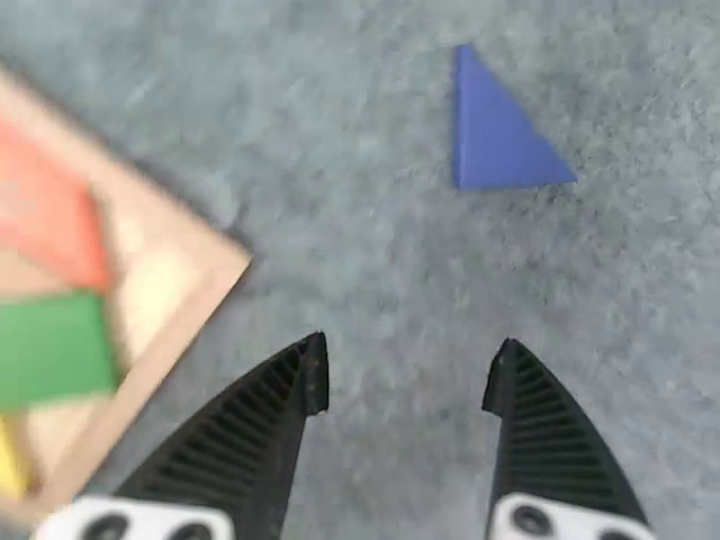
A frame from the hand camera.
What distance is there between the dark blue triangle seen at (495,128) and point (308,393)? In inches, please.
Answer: 4.7 in.
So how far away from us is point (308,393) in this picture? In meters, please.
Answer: 0.114 m.
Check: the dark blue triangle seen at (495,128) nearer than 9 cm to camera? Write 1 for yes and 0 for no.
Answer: 0
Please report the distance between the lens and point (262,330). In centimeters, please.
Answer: 18.9 cm.
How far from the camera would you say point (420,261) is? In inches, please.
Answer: 7.8 in.
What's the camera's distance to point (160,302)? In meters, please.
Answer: 0.177 m.
